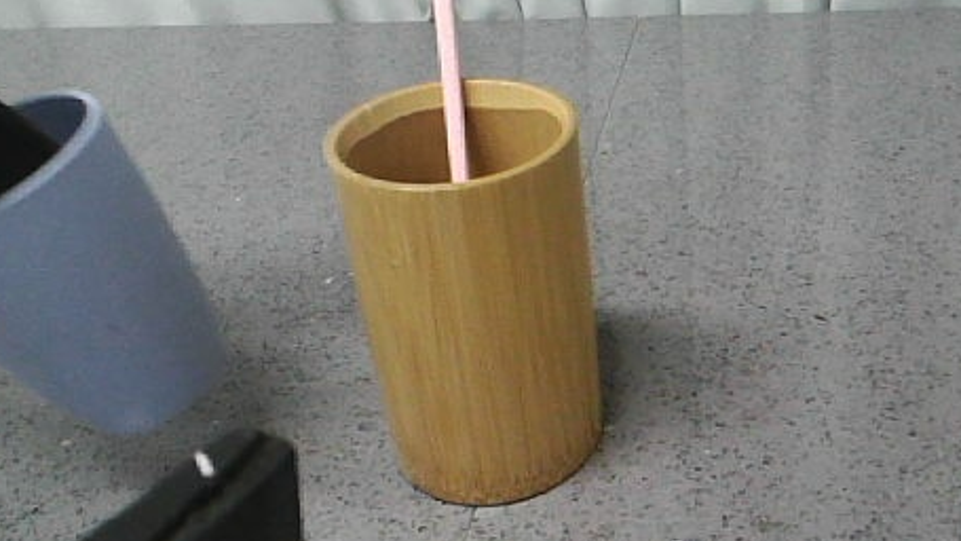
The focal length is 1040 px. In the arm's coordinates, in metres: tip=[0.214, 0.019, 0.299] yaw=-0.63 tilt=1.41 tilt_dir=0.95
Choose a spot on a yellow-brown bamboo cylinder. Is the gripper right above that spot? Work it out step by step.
Yellow-brown bamboo cylinder: at (472, 271)
Going straight down, the gripper lands: below the image
Gap right in the image ≈ -0.055 m
Gap up in the image ≈ 0.182 m
Image right, in the arm's axes = (cos(yaw), sin(yaw)) = (cos(-0.63), sin(-0.63)) = (0.808, -0.589)
Image up, in the arm's axes = (-sin(yaw), cos(yaw)) = (0.589, 0.808)
Move = gap right × image right + gap up × image up = -0.055 × (0.808, -0.589) + 0.182 × (0.589, 0.808) = (0.063, 0.179) m
New position = tip + move = (0.214, 0.019) + (0.063, 0.179) = (0.277, 0.198) m
Length of the move = √(0.063² + 0.179²) = 0.190 m
Lined up (within 0.02 m)? 0.190 ≥ 0.02, so no
